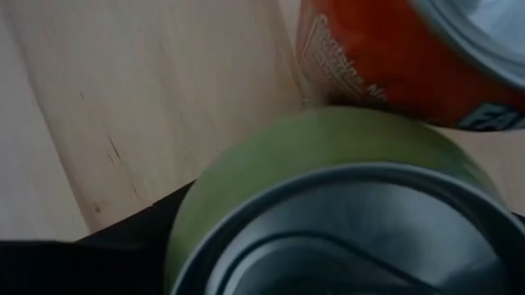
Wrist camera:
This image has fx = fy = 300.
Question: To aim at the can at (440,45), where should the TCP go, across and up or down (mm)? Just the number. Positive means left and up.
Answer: [-10, 53]

